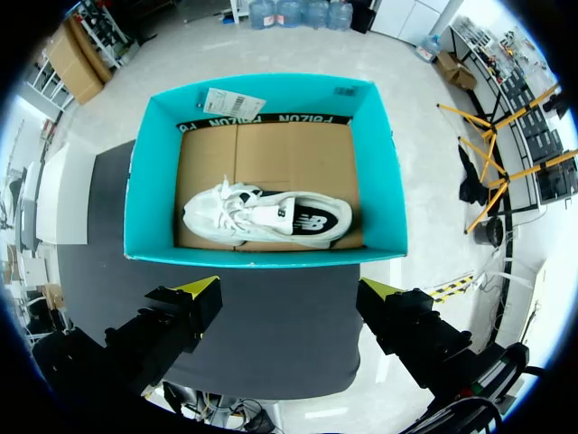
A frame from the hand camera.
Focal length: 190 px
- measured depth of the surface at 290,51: 52.8 inches.
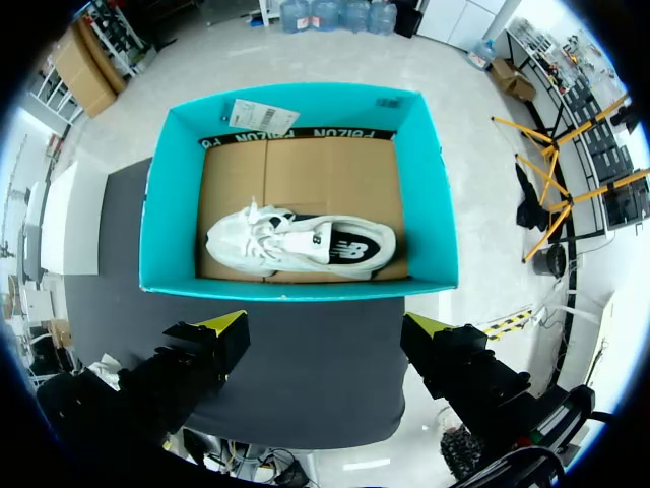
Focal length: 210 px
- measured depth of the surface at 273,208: 12.9 inches.
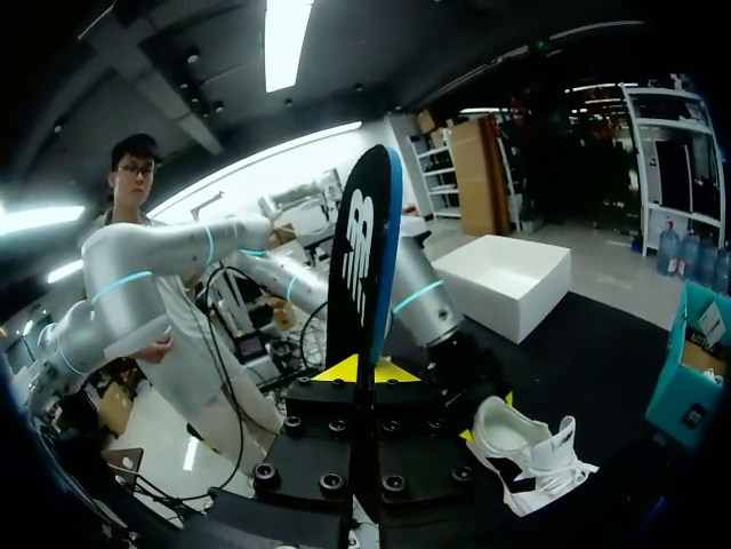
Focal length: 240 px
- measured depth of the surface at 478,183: 121.9 inches.
